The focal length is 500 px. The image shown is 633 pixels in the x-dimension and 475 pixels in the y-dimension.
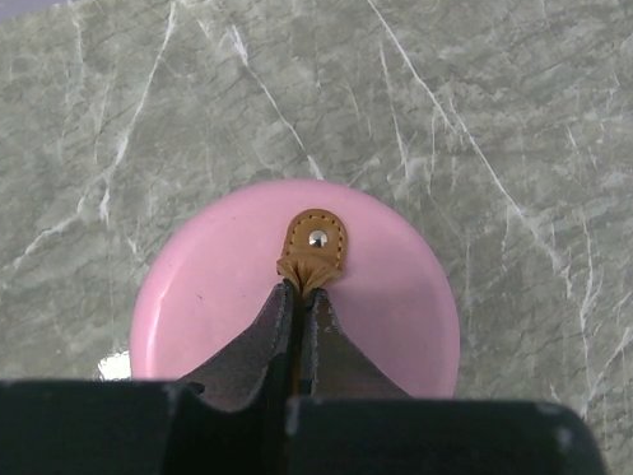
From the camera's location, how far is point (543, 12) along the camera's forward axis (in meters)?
0.363

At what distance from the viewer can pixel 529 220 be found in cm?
33.8

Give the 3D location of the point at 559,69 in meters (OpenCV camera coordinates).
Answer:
(0.177, -0.122, 0.356)

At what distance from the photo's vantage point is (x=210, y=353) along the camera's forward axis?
0.493ft

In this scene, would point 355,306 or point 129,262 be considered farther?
point 129,262

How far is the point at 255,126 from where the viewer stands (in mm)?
343

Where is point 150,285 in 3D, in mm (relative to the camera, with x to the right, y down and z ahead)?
(-51, 15, 154)

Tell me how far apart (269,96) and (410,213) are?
0.416 ft

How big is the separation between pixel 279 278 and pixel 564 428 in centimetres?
12.5

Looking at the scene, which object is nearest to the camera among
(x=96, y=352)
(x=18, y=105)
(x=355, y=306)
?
(x=355, y=306)

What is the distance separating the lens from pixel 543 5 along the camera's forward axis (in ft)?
1.193

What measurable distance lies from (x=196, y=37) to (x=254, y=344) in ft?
1.019

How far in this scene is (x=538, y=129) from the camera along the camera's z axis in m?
0.348

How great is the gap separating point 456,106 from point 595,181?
0.110 meters

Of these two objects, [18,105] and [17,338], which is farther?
[18,105]

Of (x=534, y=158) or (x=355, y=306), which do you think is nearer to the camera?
(x=355, y=306)

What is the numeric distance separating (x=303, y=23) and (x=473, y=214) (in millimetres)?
181

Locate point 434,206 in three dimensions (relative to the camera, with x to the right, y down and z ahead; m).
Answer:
(0.081, -0.021, 0.338)

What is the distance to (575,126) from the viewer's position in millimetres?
349

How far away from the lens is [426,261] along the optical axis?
0.526 feet

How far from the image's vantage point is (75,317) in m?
0.321

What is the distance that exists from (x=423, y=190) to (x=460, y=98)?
0.240 feet

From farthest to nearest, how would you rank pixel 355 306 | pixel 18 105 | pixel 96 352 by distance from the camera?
pixel 18 105
pixel 96 352
pixel 355 306
